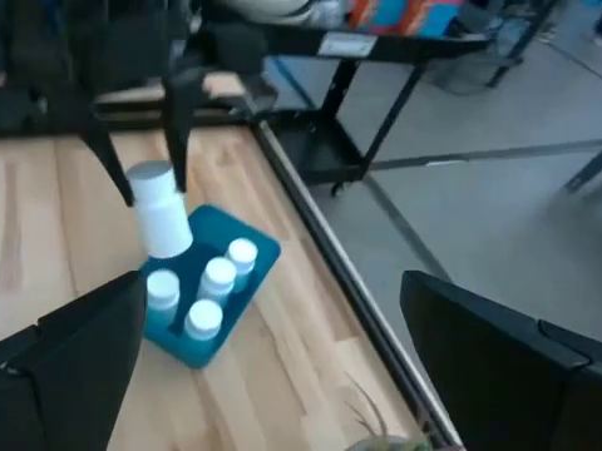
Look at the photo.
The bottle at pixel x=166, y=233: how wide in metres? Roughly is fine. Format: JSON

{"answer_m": 0.04}

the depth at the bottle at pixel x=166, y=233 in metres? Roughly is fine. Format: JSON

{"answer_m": 0.31}

